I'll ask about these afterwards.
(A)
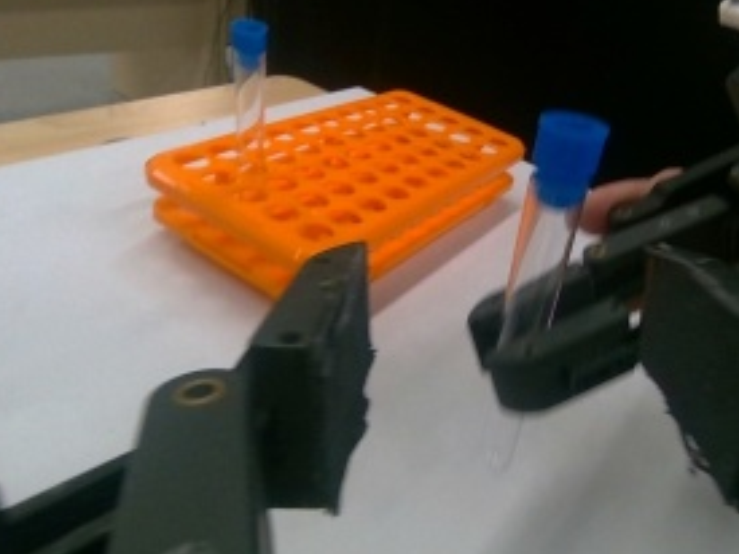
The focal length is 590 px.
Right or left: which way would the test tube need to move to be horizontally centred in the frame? right
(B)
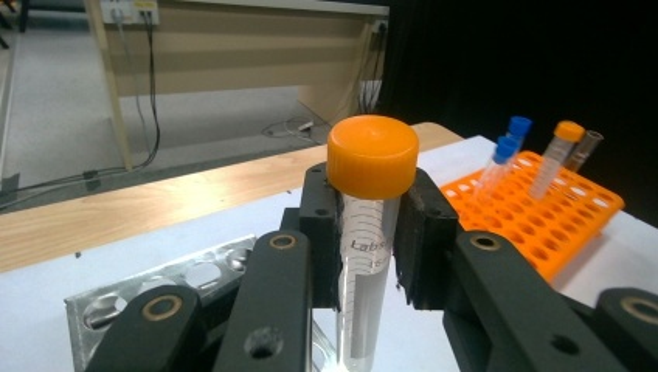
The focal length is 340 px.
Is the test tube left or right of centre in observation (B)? right
